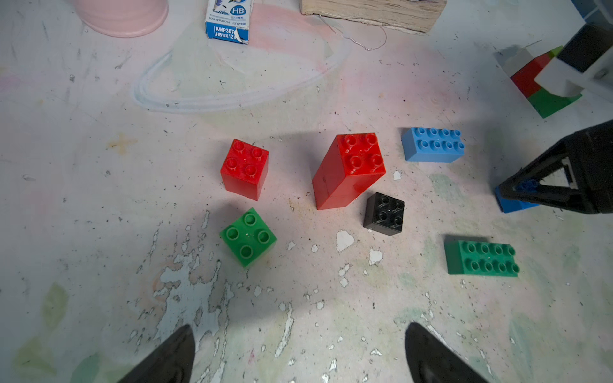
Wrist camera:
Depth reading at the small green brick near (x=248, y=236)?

about 16.4 centimetres

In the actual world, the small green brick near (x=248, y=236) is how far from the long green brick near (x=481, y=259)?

about 23.1 centimetres

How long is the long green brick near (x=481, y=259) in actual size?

about 7.0 centimetres

